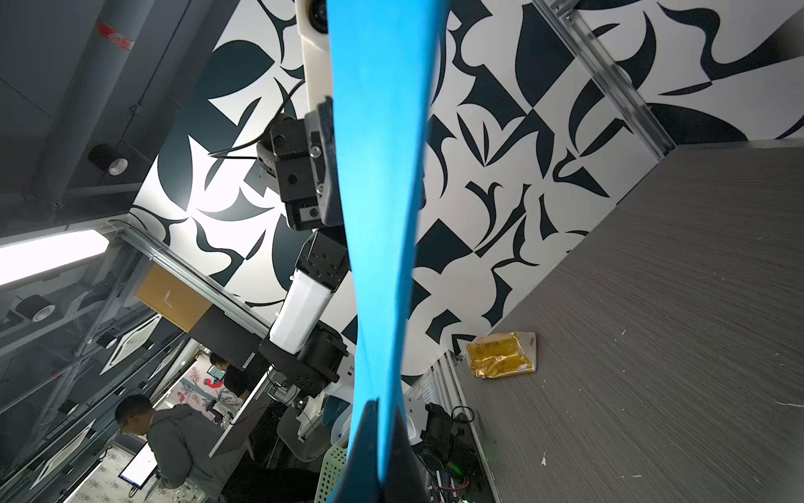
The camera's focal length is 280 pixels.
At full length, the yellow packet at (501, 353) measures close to 16 centimeters.
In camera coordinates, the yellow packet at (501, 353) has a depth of 64 centimeters.
